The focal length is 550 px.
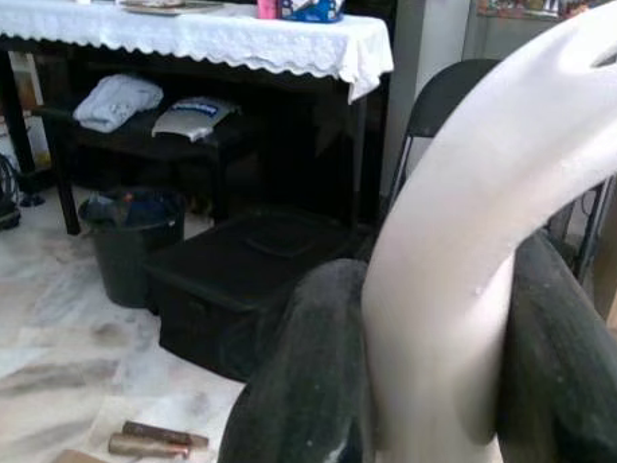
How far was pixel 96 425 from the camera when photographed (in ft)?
3.503

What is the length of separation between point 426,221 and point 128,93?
1.548 meters

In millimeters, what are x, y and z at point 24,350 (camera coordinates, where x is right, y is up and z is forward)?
(-651, -274, 1256)

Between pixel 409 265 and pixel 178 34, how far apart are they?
1388 mm

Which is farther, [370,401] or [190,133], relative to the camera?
[190,133]

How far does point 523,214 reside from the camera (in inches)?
2.33

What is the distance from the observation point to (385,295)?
6.8cm

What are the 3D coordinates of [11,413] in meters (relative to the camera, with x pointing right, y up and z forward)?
(-0.594, -0.365, 1.090)

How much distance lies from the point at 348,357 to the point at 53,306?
4.958ft

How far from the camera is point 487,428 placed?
0.075 metres

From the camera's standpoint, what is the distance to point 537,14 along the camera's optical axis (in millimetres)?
1294

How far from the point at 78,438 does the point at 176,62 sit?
0.903 metres

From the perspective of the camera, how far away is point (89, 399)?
1.129 metres

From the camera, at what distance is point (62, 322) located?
1352 mm

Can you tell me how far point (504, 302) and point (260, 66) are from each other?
4.107 feet

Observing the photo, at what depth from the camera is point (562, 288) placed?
7.1 cm

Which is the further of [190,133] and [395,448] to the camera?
[190,133]

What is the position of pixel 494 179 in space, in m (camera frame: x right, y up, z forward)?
(0.021, 0.006, 0.060)

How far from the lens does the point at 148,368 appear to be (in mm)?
1216

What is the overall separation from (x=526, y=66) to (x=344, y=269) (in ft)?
0.120

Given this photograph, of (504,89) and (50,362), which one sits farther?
(50,362)
